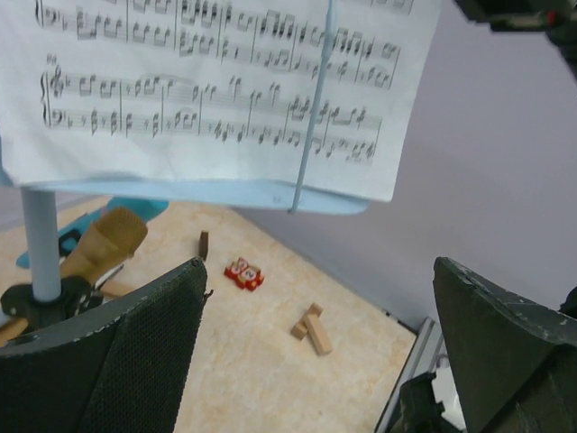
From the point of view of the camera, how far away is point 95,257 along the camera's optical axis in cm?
37.2

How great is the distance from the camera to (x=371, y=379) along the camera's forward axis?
2.257 feet

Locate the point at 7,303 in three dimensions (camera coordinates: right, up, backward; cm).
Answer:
(-22.7, -7.1, -33.2)

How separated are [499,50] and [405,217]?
345mm

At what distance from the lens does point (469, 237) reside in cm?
72.9

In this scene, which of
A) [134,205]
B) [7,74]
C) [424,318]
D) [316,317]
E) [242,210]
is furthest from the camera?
[242,210]

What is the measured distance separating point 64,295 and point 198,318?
0.246m

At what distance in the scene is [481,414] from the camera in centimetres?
10.1

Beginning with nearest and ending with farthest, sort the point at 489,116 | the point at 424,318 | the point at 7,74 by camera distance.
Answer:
the point at 7,74
the point at 489,116
the point at 424,318

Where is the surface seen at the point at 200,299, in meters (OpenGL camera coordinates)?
(-0.032, -0.030, -0.144)

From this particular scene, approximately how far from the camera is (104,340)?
82 mm

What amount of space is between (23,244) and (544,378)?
32.13 inches

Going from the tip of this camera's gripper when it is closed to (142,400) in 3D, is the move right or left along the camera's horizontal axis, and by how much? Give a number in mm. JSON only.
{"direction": "left", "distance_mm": 48}

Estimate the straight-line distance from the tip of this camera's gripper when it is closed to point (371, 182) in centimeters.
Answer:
10.7

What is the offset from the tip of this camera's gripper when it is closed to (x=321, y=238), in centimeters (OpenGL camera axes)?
(6.7, -3.3, -76.8)

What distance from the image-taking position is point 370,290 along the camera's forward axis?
0.879 m

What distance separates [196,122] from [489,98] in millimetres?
582

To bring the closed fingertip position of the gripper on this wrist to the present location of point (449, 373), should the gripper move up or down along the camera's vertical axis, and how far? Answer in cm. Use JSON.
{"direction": "down", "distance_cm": 19.6}

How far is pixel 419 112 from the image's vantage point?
2.257 ft

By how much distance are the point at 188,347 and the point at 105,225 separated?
0.933 feet

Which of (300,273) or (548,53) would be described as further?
(300,273)

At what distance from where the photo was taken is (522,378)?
0.263ft

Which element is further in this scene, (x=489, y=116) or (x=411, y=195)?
(x=411, y=195)

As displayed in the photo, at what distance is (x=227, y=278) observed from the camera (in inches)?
30.69

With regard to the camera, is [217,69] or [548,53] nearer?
[217,69]

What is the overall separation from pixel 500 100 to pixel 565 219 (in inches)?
9.21

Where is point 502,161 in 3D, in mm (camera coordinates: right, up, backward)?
(372, 95, -646)
